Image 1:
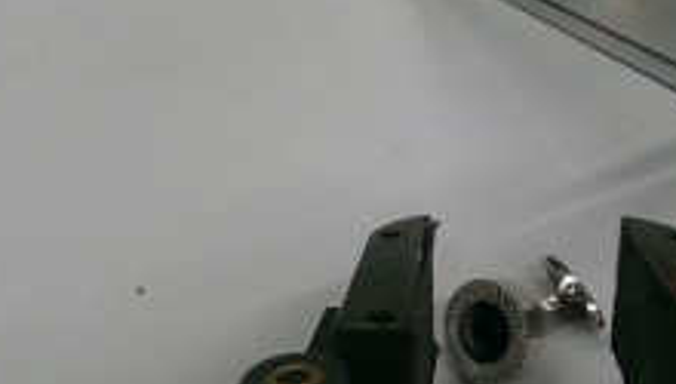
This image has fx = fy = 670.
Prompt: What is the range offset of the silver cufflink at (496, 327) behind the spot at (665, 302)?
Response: Looks like 3.6 centimetres.

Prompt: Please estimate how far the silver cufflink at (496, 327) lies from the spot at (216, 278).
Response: The distance is about 5.5 centimetres.

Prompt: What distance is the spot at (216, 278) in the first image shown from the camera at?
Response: The depth is 13.3 centimetres.

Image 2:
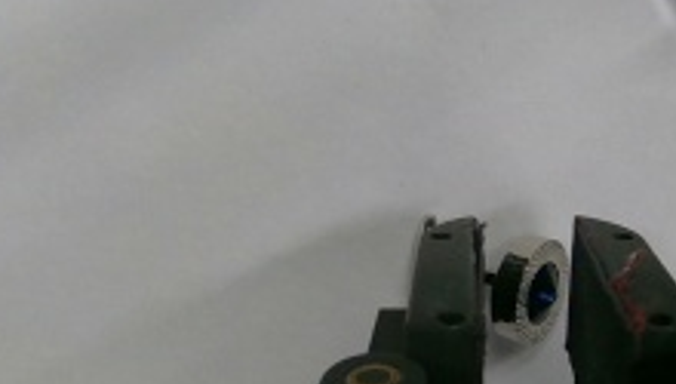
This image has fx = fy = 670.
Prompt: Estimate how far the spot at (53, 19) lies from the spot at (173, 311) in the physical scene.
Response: approx 5.6 centimetres

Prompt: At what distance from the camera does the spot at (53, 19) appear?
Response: About 13.1 centimetres.

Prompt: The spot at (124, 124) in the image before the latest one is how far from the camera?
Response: 16.0 centimetres.

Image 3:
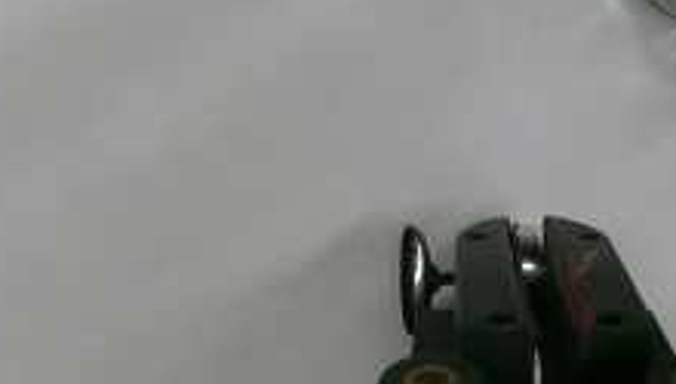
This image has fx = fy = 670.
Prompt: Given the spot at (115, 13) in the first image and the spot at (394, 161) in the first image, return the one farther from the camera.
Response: The spot at (115, 13) in the first image, it's more distant.

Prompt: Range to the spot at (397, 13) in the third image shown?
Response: 12.0 centimetres.

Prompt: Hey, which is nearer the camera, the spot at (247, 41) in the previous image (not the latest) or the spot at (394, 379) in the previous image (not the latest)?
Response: The closer one is the spot at (394, 379) in the previous image (not the latest).

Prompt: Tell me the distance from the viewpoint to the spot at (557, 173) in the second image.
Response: The spot at (557, 173) in the second image sits about 11.6 centimetres away.

